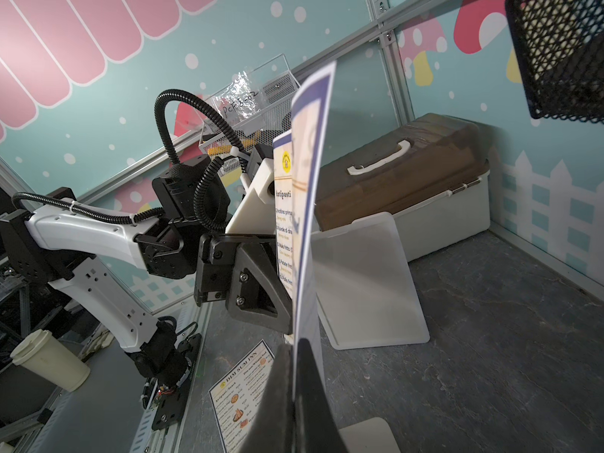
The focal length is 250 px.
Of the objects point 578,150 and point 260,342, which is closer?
point 578,150

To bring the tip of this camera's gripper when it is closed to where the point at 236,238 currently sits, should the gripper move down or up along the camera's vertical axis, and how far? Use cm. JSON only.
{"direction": "up", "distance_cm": 3.8}

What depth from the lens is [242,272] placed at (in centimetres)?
21.9

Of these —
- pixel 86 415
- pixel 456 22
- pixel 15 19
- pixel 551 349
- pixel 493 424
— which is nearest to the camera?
pixel 493 424

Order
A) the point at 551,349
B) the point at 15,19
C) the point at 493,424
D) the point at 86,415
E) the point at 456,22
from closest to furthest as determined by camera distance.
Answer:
the point at 493,424
the point at 551,349
the point at 456,22
the point at 15,19
the point at 86,415

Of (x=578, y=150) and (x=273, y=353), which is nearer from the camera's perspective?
(x=578, y=150)

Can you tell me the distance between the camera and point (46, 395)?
0.852m

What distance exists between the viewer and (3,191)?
0.696m

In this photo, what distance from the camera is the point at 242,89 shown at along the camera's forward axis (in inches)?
22.65

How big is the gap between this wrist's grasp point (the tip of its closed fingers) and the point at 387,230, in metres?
0.302

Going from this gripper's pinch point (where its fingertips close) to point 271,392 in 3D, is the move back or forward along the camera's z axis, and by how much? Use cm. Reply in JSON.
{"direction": "back", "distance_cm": 2.5}

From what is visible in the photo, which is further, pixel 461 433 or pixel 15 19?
pixel 15 19

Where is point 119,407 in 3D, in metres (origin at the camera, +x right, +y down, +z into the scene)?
(-0.445, 0.412, 0.609)

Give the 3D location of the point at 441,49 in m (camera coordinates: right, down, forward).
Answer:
(0.274, -0.326, 0.504)

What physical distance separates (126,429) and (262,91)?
773 millimetres

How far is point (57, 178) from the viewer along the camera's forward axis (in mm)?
662

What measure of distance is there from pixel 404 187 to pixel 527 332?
10.66 inches

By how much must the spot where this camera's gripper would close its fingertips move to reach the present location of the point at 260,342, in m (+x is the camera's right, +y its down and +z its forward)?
(-0.092, 0.197, 0.482)

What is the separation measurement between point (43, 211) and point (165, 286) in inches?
21.28

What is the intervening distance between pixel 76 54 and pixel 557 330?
103.3 centimetres

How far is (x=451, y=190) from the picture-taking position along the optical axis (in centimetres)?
47.5

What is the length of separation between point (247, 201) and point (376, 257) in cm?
23.9

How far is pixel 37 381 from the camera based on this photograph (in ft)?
2.787

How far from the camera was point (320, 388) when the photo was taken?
7.3 centimetres

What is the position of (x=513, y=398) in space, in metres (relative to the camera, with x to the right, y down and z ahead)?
(0.266, 0.201, 0.336)

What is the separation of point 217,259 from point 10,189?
0.830 m

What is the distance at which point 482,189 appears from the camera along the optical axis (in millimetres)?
487
